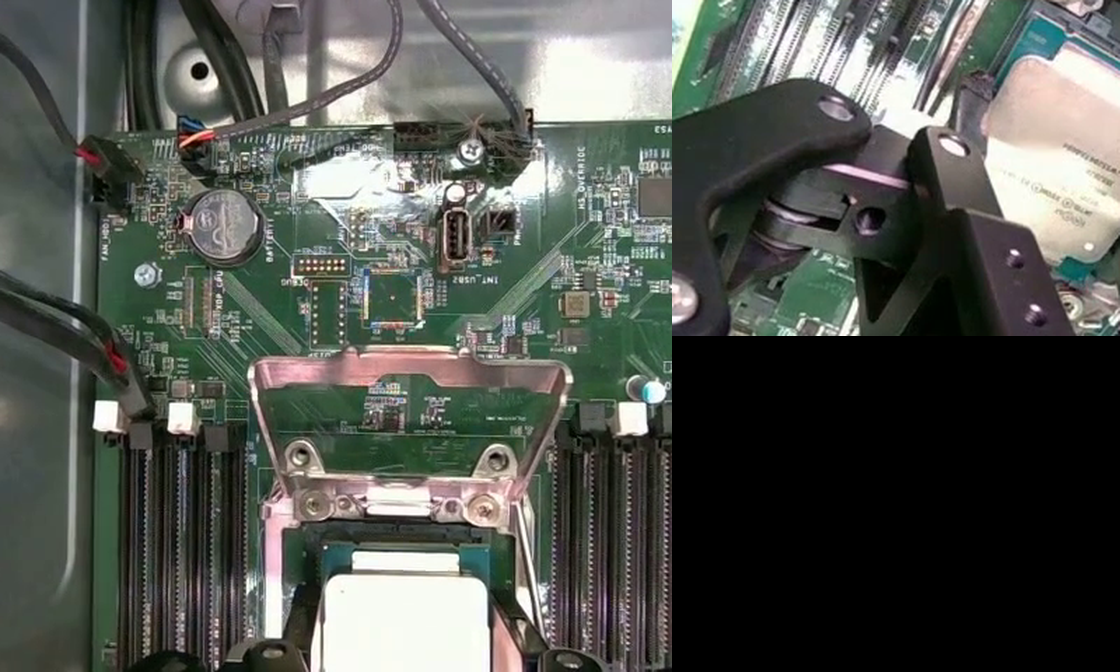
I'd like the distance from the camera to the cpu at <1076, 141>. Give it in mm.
141 millimeters.
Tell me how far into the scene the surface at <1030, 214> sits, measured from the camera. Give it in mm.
I'd say 149 millimeters.
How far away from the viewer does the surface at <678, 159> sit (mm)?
The surface at <678, 159> sits about 86 millimeters away.
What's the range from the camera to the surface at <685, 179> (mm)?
The camera is 83 millimeters from the surface at <685, 179>.
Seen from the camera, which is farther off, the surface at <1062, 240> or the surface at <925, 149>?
Looks like the surface at <1062, 240>.
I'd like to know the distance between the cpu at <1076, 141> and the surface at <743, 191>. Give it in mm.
Roughly 79 millimeters.
